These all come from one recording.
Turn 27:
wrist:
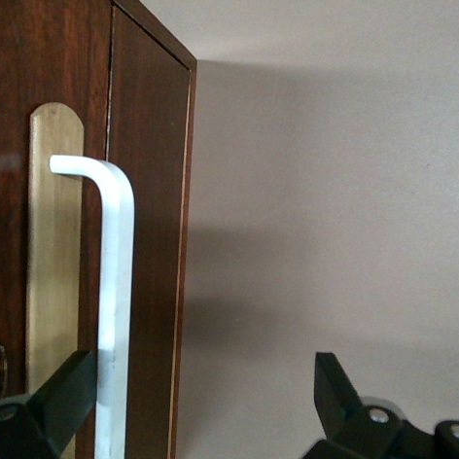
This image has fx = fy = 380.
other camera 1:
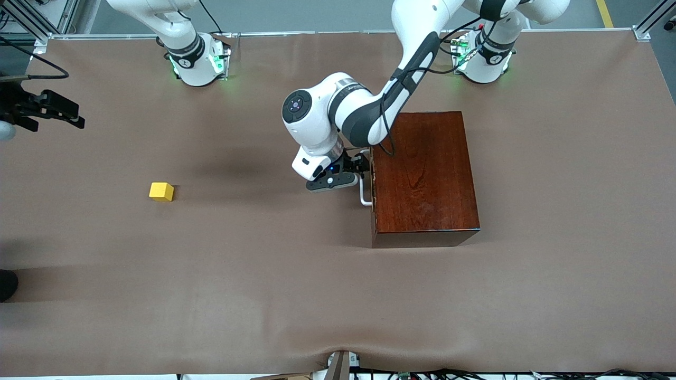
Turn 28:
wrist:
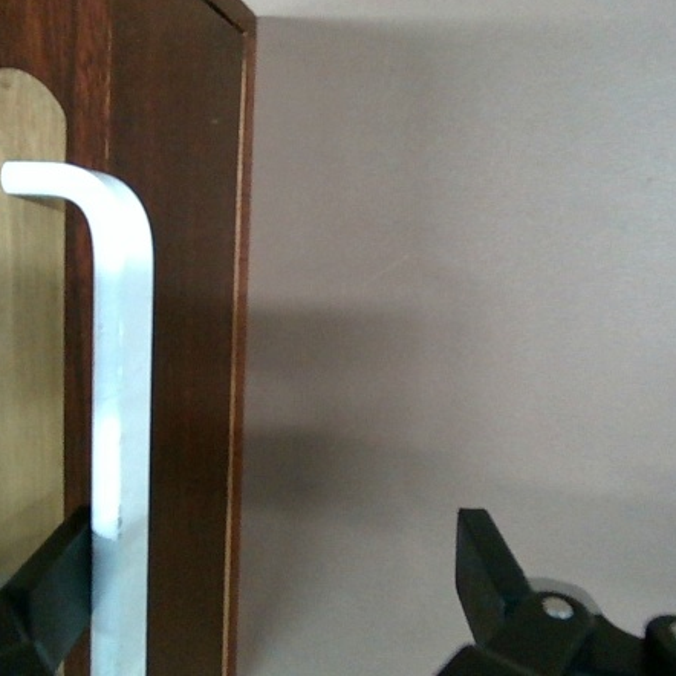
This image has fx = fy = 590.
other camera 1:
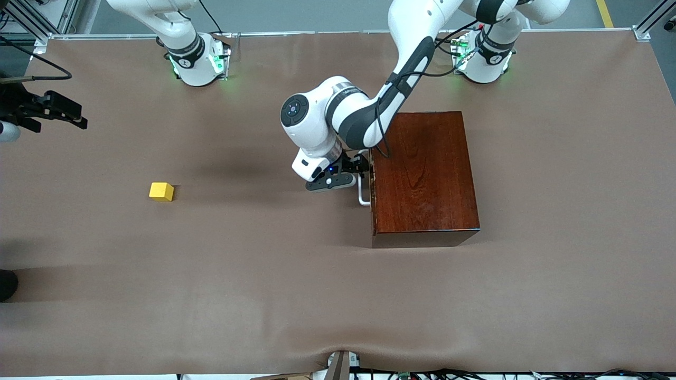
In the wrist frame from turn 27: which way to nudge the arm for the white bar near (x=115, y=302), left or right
Left.
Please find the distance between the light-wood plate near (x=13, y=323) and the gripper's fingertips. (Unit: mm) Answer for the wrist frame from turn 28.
90mm.
